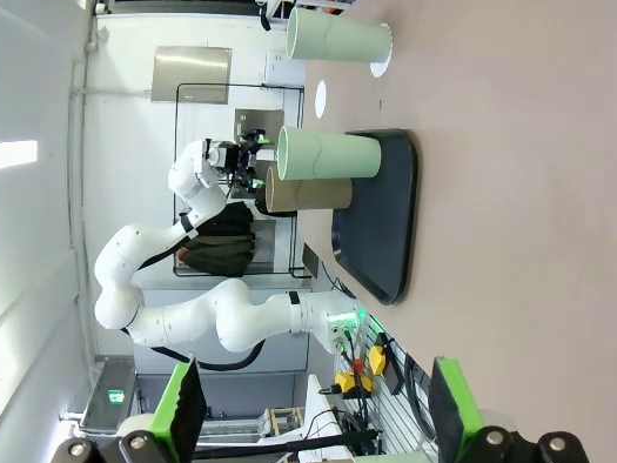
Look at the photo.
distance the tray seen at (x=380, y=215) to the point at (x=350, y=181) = 15.5 cm
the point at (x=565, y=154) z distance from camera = 30.5 cm
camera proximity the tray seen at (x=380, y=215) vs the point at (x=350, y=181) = The tray seen at (x=380, y=215)
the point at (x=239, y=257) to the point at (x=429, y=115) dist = 391.2 cm
